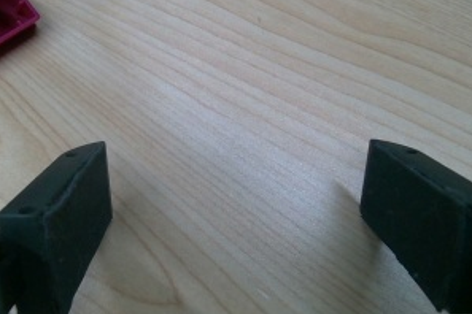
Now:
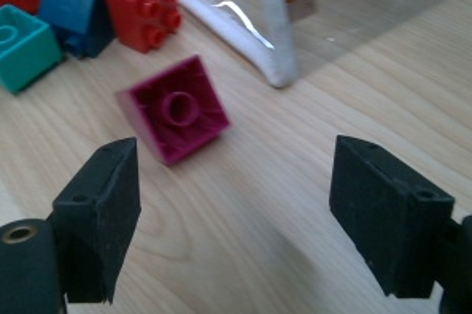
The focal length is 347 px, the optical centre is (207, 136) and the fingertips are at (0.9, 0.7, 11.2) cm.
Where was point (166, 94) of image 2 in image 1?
out of view
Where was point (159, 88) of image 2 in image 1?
out of view
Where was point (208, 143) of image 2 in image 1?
[20, 40]
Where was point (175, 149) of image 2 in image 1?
out of view
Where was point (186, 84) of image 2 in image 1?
out of view
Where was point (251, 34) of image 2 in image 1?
out of view
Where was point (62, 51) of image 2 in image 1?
out of view
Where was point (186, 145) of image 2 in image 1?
out of view
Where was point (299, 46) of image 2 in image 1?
out of view
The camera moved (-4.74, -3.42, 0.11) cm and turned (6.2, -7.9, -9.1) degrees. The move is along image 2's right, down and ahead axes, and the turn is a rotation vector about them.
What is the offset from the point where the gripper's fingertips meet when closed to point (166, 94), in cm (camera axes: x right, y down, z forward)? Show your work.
In image 1: out of view, so can't triangulate
Depth by eye ~ 13.4 cm
Right of the camera = (x - centre x) * depth / focal length = (166 - 207) * 13.4 / 347 = -1.6 cm
Down from the camera = (y - centre y) * depth / focal length = (94 - 136) * 13.4 / 347 = -1.6 cm
Offset = (right, down, depth) - fingertips = (-1.6, -1.6, 13.4) - (0.9, 0.7, 11.2) = (-2.5, -2.3, 2.2) cm
Is that point where the fingertips would close? no
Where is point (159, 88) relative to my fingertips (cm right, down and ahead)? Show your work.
In image 1: out of view, so can't triangulate
Depth by eye ~ 13.2 cm
Right of the camera = (x - centre x) * depth / focal length = (159 - 207) * 13.2 / 347 = -1.8 cm
Down from the camera = (y - centre y) * depth / focal length = (88 - 136) * 13.2 / 347 = -1.8 cm
Offset = (right, down, depth) - fingertips = (-1.8, -1.8, 13.2) - (0.9, 0.7, 11.2) = (-2.7, -2.5, 2.0) cm
Is that point where the fingertips would close? no
